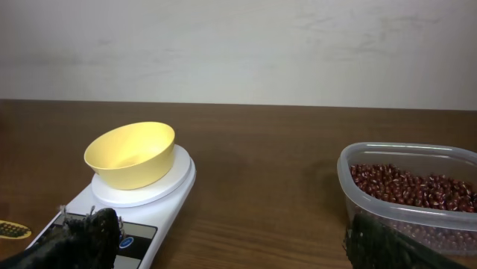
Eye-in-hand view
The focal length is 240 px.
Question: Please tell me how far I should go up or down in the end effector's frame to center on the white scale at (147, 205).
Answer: 14.3 centimetres down.

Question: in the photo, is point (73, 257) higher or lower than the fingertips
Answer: Lower.

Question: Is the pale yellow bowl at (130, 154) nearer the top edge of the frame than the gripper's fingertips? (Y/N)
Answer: Y.

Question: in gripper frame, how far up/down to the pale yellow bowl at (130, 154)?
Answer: 11.7 centimetres down.

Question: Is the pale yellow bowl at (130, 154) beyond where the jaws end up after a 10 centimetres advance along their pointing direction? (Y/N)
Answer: Y.

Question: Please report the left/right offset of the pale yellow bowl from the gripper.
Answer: 17.0 centimetres to the left.

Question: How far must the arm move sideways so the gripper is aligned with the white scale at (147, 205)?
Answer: 11.6 centimetres to the left.

